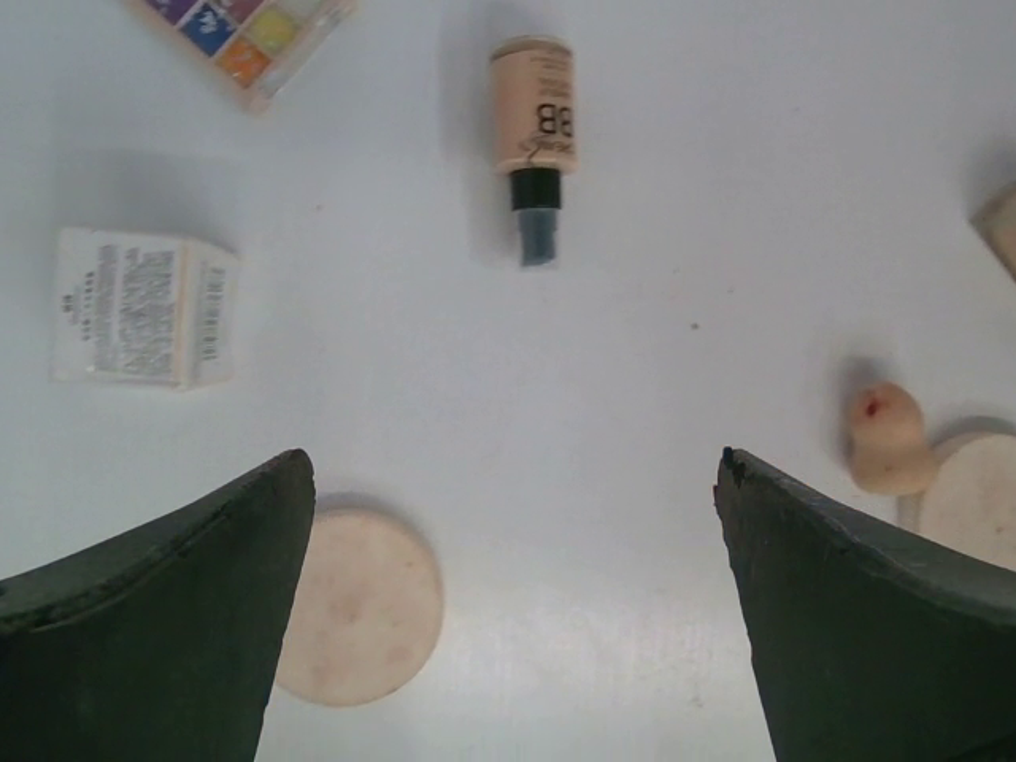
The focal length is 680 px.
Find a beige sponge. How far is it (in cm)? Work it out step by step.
Position in the image: (888, 440)
Edge pixels: (865, 386), (905, 496)
Apparent size = √((905 - 865)² + (496 - 386)²) = 117 px
Real size ≈ 5.5 cm
Distance = focal length · real size / apparent size = 680 · 5.5 / 117 = 32.0 cm
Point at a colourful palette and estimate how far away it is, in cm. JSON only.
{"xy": [250, 35], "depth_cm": 29.5}
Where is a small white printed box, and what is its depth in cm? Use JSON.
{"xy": [143, 307], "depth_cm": 24.7}
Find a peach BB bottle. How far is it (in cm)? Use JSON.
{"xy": [531, 129], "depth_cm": 28.2}
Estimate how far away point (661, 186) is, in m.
0.326
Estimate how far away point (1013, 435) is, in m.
0.359
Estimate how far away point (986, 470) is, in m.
0.346
